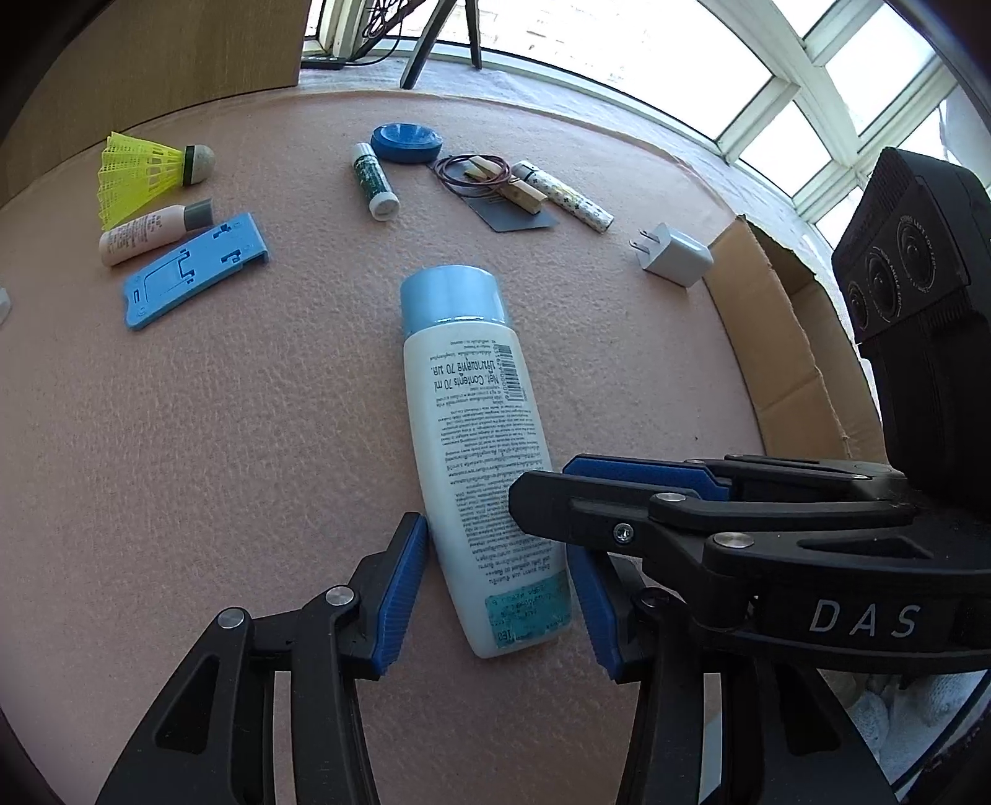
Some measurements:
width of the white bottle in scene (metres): 0.05
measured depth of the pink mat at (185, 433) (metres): 0.11
